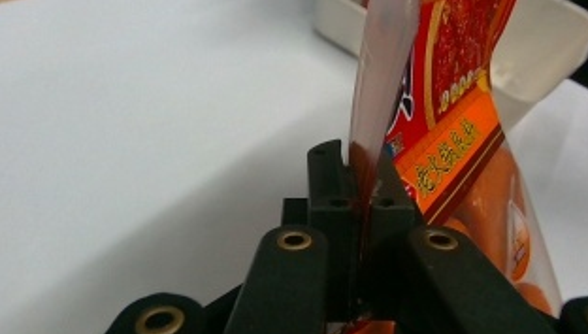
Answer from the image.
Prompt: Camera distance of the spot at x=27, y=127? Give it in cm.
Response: 25.7 cm

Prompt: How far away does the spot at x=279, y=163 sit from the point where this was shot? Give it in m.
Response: 0.286 m

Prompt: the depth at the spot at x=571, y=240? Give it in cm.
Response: 30.2 cm

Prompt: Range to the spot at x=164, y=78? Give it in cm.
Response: 31.7 cm

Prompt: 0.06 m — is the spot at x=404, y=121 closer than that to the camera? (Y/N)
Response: N

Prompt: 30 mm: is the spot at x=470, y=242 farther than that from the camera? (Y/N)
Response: Y

